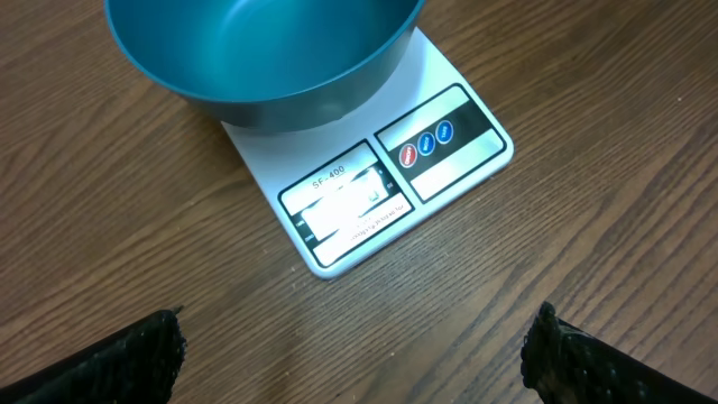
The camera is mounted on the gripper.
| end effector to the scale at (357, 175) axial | 14.4 cm. |
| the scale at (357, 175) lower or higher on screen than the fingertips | Higher. |
